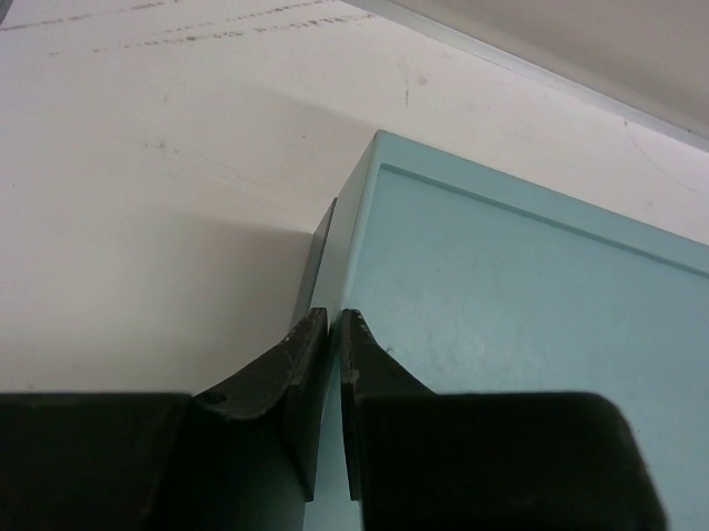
Input: Looking at this photo, what's the depth of the point at (553, 121)? Reply in plain English.
Output: Its depth is about 40.1 cm.
Input: Is it more than 10 cm from the camera to the point at (10, 330)?
Output: Yes.
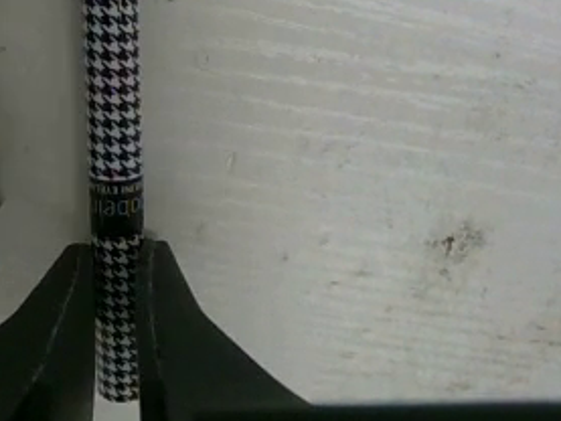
Input: Looking at this photo, what's the depth of the point at (242, 268)? Reply in plain English.
Output: Its depth is about 15.3 cm.
Input: Is it more than 8 cm from the camera to the point at (225, 221)?
Output: Yes.
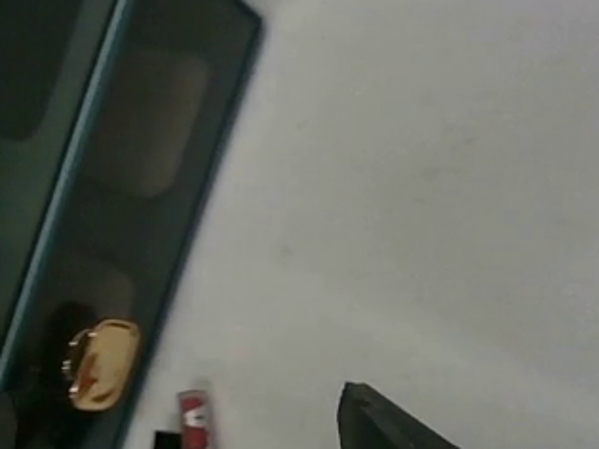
Input: Looking at this photo, what's the depth of the point at (221, 295)? Reply in plain English.
Output: Its depth is about 32.5 cm.
Input: Is it more than 20 cm from the camera to the point at (19, 223)?
Output: Yes.
